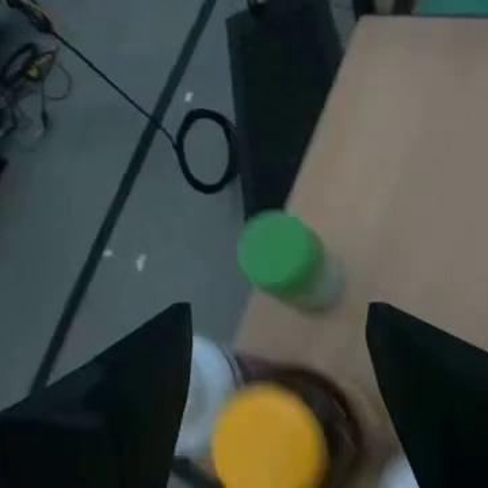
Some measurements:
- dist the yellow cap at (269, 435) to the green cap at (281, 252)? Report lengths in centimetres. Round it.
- approximately 11cm
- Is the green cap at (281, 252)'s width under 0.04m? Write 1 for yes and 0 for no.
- 0
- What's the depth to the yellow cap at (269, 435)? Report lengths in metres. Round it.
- approximately 0.19m
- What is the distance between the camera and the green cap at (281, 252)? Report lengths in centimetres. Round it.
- approximately 27cm
